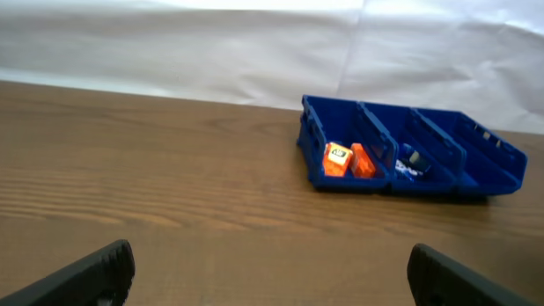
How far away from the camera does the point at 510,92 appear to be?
0.637 metres

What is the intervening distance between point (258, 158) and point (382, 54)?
0.337m

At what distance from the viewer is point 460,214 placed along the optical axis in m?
0.397

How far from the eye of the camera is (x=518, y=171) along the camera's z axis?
401mm

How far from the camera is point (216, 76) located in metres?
0.570

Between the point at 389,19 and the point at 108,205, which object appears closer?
the point at 108,205

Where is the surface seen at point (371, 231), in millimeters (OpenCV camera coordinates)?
(120, 95, 345)

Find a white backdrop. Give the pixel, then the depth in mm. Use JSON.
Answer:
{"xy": [165, 49], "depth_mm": 538}

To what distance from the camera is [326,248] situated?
314 mm

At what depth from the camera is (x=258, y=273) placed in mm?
275

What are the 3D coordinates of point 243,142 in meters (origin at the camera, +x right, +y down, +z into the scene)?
(-0.048, -0.017, 0.478)

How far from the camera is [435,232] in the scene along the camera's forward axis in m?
0.359

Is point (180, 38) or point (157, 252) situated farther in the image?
point (180, 38)

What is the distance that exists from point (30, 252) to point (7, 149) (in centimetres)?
20.3

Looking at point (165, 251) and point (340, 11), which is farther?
point (340, 11)

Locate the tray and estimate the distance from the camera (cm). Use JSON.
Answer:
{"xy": [496, 159], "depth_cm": 43.2}

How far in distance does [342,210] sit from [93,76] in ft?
1.759

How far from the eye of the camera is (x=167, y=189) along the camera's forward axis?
0.356 metres

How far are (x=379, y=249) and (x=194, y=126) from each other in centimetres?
35.2
